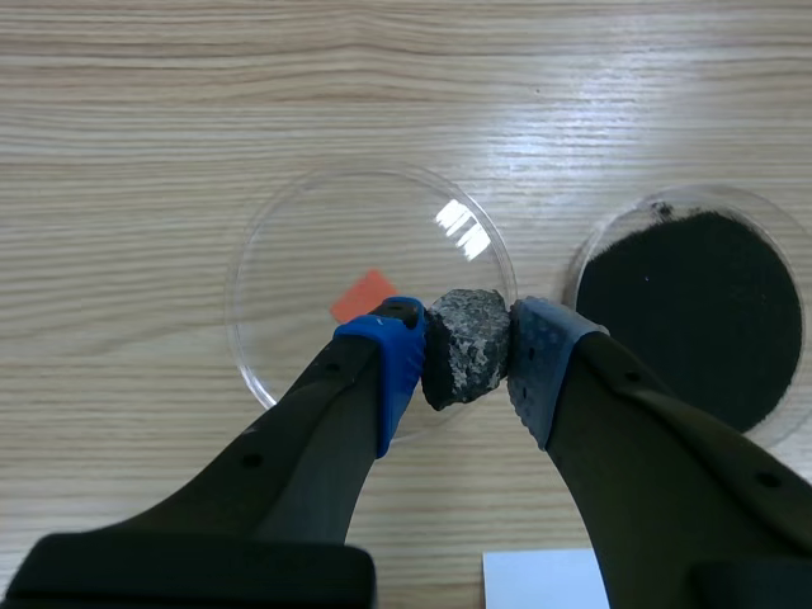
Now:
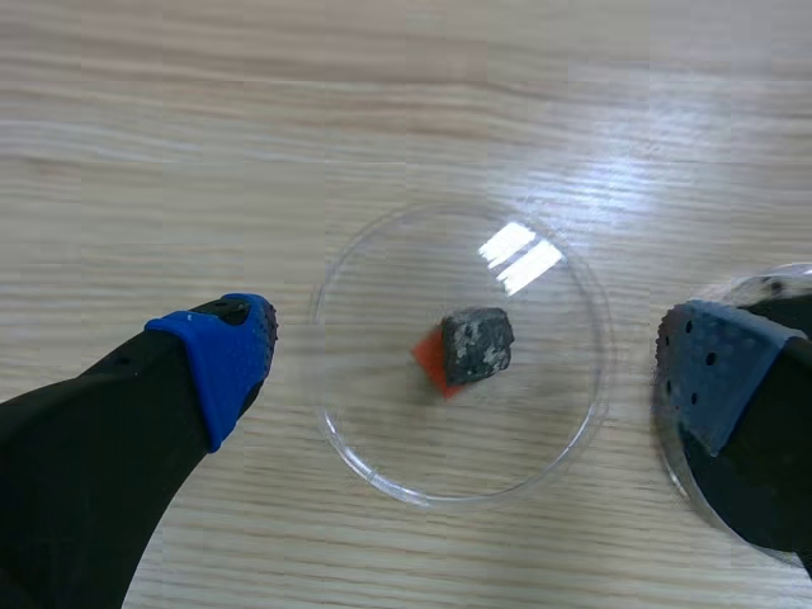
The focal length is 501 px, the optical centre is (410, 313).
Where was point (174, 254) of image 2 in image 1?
[93, 242]
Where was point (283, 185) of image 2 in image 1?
[191, 164]
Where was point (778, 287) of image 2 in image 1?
[666, 211]
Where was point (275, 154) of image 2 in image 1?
[180, 134]
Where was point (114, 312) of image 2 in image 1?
[42, 304]
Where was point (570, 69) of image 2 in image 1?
[457, 23]
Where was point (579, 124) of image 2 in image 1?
[470, 76]
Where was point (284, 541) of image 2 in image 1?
hidden
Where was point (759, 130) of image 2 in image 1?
[641, 65]
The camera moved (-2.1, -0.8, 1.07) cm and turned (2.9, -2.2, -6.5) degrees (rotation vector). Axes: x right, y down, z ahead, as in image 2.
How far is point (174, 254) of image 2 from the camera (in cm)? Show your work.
In image 1: (93, 242)
Lens distortion: small
With the camera's turn undone = (93, 242) rotated by (-2.9, 2.2, 6.5) degrees = (130, 236)
Parallax in x = 130 - 174 = -44 px
Pixels from centre = 130 - 410 = -280 px
Depth = (focal length * move right - pixels from centre * move ahead) / parallax = (501 * (-2.1) - (-280) * 1.07) / (-44) = (-1052.1 - (-299.6)) / (-44) = -752.5 / (-44) = 17.1 cm
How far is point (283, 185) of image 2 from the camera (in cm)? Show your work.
In image 1: (191, 164)
Lens distortion: small
With the camera's turn undone = (191, 164) rotated by (-2.9, 2.2, 6.5) degrees = (233, 171)
Parallax in x = 233 - 283 = -50 px
Pixels from centre = 233 - 410 = -177 px
Depth = (focal length * move right - pixels from centre * move ahead) / parallax = (501 * (-2.1) - (-177) * 1.07) / (-50) = (-1052.1 - (-189.39)) / (-50) = -862.71 / (-50) = 17.3 cm
